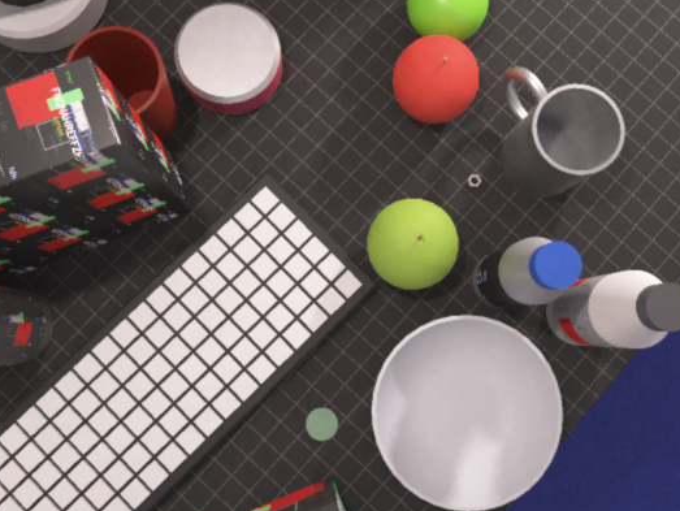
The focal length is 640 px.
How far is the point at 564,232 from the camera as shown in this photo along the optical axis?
1.767 ft

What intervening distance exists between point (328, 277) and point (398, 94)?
0.513 feet

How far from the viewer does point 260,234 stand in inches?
20.17

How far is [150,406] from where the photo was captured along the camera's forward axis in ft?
1.621

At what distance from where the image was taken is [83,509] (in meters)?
0.484

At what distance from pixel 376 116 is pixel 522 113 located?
0.120 m

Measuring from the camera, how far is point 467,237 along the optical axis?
21.07 inches

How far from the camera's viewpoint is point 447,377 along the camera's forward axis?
0.517 m

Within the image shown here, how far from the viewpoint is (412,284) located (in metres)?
0.482

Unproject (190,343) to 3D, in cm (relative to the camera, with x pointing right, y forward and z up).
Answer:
(-11.7, 50.1, -6.9)

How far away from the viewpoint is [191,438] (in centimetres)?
49.2

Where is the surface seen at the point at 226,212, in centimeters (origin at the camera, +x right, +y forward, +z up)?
(-9.1, 51.6, 3.5)

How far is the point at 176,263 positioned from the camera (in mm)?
510

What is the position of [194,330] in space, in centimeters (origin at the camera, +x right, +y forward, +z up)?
(-11.4, 50.2, -5.9)

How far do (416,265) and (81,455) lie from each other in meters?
0.295

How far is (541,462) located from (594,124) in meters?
0.263

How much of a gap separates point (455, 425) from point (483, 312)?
9.4 centimetres
